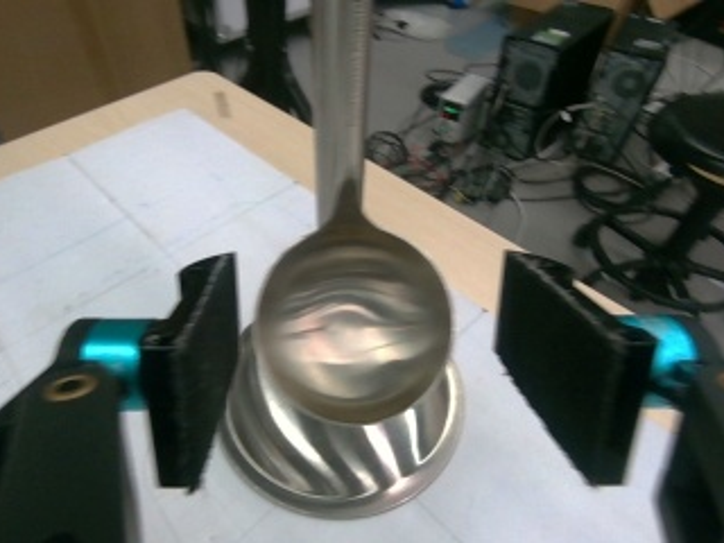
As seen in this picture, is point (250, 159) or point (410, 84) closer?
point (250, 159)

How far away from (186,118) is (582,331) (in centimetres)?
50.6

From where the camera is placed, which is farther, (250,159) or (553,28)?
(553,28)

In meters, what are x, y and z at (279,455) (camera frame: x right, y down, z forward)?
(-0.044, 0.097, 0.257)

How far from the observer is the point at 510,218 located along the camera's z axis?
144.8 centimetres

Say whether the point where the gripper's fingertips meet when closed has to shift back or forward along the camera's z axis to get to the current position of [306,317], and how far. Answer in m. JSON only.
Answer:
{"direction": "forward", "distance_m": 0.060}

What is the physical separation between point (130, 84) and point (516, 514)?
183.2 centimetres

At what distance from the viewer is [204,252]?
0.37 meters

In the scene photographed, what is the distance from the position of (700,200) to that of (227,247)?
1.01 metres

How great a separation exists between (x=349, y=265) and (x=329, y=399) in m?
0.05

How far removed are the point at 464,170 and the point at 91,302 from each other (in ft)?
4.48

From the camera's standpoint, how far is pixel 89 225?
1.263 ft

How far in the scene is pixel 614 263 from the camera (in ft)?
4.19

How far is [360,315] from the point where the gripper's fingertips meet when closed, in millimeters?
62

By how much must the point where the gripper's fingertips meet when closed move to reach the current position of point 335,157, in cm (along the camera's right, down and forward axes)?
(-0.8, -4.5, 5.5)

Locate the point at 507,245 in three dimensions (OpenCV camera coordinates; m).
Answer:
(0.113, -0.020, 0.397)

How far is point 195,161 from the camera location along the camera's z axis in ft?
1.48

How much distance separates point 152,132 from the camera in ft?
1.59

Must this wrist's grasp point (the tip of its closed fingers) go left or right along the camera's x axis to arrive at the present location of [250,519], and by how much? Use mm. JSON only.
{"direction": "left", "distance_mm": 55}

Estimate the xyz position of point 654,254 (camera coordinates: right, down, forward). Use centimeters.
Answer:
(64.8, -3.8, 115.2)

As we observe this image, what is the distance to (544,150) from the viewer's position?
5.298ft

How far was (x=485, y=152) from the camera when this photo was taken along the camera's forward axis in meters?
1.61

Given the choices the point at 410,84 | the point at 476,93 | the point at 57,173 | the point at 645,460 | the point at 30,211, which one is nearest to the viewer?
the point at 645,460

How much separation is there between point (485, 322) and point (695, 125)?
31.40 inches

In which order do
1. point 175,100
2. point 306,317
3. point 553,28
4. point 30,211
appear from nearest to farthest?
point 306,317 < point 30,211 < point 175,100 < point 553,28

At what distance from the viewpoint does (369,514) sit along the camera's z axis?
24.2 centimetres

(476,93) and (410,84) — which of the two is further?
(410,84)
